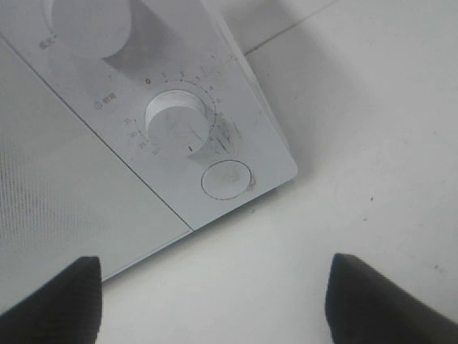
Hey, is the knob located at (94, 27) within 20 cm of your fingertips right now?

yes

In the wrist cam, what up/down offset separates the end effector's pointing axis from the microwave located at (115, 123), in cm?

1.7 cm up

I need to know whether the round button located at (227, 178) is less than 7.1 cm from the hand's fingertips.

no

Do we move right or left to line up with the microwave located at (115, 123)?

left

